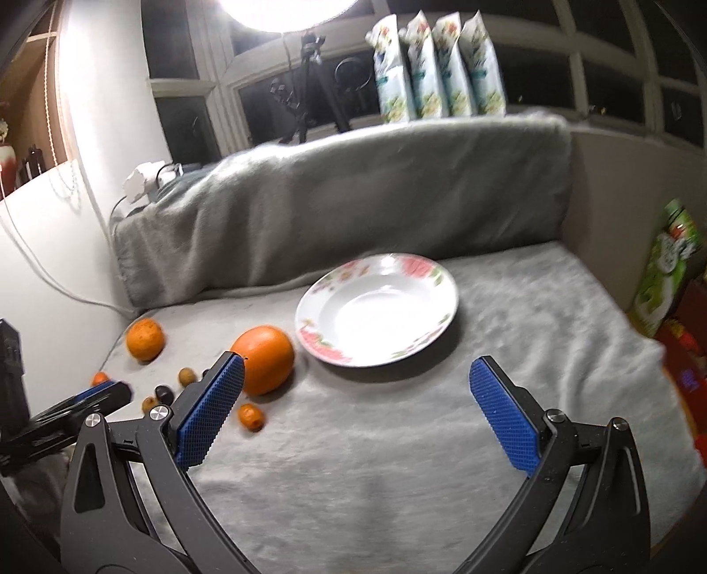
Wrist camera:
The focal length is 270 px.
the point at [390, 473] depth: 16 cm
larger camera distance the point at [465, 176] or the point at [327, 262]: the point at [327, 262]
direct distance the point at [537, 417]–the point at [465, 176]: 32 cm
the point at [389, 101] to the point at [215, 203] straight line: 35 cm
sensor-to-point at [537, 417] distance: 6 cm
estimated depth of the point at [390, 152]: 31 cm
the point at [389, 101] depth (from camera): 42 cm
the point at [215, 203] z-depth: 35 cm
